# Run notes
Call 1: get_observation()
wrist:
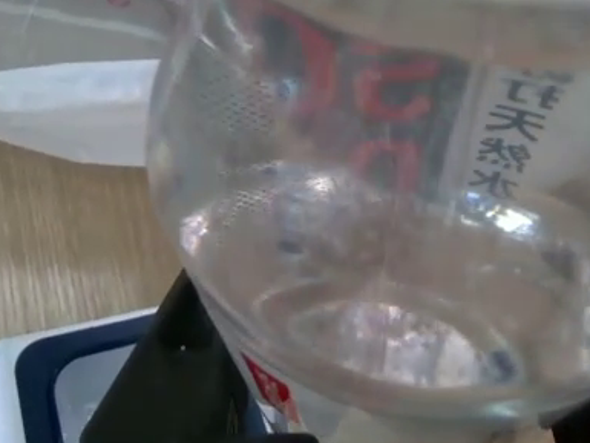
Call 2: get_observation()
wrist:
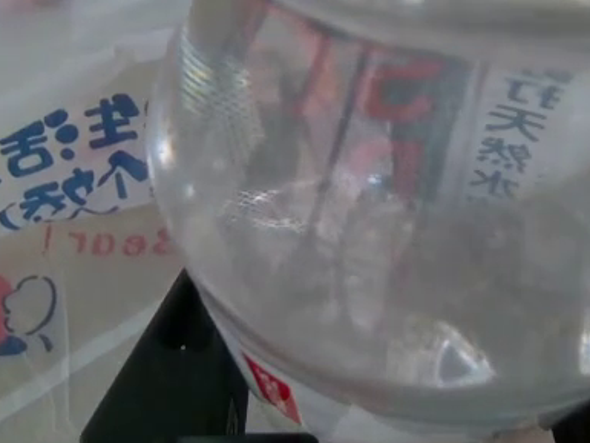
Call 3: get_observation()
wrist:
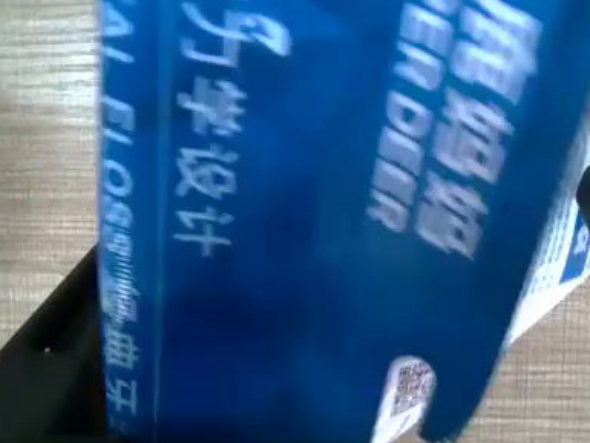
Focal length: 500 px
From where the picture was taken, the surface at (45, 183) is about 8.5 in away.
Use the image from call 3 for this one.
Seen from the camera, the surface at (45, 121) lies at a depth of 8.4 in.
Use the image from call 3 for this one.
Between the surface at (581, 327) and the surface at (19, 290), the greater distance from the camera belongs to the surface at (19, 290).
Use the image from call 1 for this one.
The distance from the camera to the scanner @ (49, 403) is 8.2 in.
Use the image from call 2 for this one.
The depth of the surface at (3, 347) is 8.5 in.
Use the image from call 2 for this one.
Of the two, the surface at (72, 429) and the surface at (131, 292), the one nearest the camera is the surface at (72, 429).
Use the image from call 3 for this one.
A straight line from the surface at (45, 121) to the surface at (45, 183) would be 1.0 in long.
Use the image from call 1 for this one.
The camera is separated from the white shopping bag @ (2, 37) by 13.1 in.
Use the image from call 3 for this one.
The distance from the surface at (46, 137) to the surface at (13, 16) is 2.0 in.
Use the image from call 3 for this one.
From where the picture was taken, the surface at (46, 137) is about 8.4 in away.
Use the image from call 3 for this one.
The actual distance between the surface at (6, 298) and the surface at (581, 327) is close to 9.4 in.
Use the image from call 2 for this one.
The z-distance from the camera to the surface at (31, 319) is 8.7 in.
